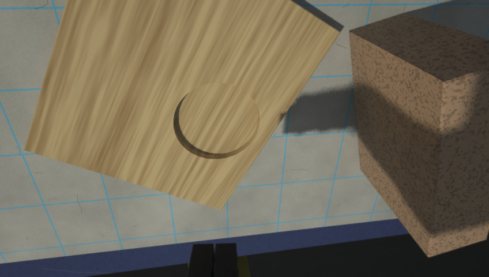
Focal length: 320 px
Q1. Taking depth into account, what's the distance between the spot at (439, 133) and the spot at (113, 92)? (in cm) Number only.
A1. 15.8

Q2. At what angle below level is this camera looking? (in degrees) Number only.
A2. 57

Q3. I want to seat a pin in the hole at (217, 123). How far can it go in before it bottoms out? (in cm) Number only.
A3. 0.5

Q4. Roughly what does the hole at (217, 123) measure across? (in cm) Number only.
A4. 5.2

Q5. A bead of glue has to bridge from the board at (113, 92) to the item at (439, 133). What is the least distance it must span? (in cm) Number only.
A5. 0.8

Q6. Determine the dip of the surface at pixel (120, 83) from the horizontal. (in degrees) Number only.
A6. 0

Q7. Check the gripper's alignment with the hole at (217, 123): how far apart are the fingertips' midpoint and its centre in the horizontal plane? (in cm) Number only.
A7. 1.8

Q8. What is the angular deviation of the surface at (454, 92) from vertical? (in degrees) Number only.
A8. 90

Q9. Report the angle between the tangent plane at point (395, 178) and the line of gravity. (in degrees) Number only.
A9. 0

